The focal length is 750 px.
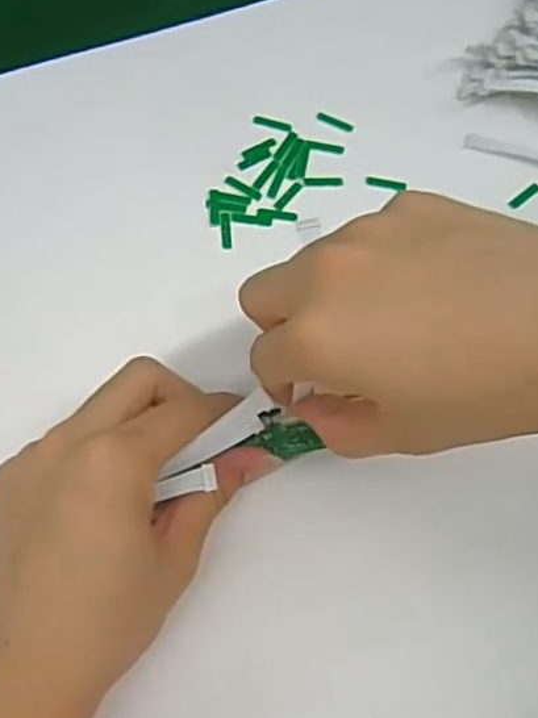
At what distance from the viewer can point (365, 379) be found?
0.236m

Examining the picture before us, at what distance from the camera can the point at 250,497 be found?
1.072 feet

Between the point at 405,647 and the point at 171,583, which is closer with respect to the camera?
the point at 171,583

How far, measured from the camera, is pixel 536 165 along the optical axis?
0.420 metres

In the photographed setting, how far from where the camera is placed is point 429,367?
23.1 centimetres

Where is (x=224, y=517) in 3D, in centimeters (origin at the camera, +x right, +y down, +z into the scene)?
(-2.0, 6.7, 32.3)

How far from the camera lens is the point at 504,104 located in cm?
42.8

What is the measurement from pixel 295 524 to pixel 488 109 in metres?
0.257

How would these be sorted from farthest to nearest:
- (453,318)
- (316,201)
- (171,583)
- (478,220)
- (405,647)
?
(316,201)
(405,647)
(171,583)
(478,220)
(453,318)

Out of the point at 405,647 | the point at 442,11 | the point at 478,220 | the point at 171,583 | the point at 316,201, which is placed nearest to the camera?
the point at 478,220

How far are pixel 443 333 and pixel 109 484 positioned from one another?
0.122 m

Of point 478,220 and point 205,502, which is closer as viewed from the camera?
point 478,220

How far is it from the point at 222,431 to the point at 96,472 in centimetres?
5.7

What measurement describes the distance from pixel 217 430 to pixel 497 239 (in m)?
0.124

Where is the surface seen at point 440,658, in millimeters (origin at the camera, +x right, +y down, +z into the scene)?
(69, 124, 335)

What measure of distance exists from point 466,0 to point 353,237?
28.3cm

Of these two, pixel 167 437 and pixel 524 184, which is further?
pixel 524 184

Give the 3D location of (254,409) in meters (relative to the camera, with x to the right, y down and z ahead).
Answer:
(-0.007, 0.019, 0.297)

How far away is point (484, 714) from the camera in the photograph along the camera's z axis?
33.3 centimetres

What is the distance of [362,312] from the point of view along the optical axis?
235 mm

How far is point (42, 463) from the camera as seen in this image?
26.6 cm

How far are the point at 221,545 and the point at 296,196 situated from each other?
0.180 metres

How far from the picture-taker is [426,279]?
0.779 feet
